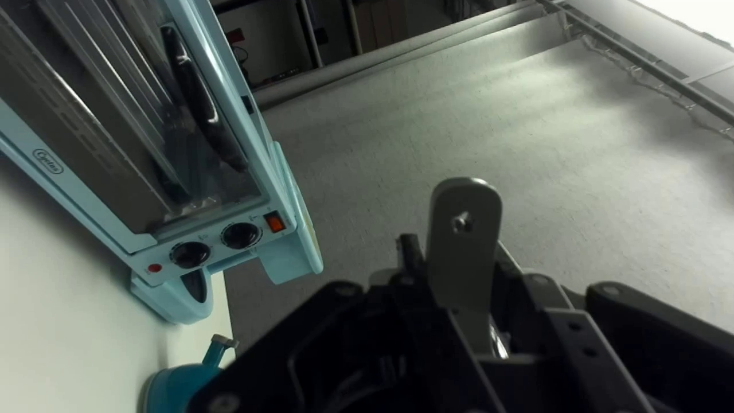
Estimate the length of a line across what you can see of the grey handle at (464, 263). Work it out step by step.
Real size ≈ 2.3 cm
Edge pixels: (425, 260), (494, 266)
Size in the image = √((494 − 425)² + (266 − 260)²) = 69 px
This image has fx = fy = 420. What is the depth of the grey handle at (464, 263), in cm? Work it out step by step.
Depth = focal length × real size / size in the image = 420 × 2.3 / 69 = 14.0 cm
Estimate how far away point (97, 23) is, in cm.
35.7
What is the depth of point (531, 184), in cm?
129.4
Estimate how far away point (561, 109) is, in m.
1.45
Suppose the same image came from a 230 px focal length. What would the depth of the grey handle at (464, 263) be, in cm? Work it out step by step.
Depth = focal length × real size / size in the image = 230 × 2.3 / 69 = 7.7 cm
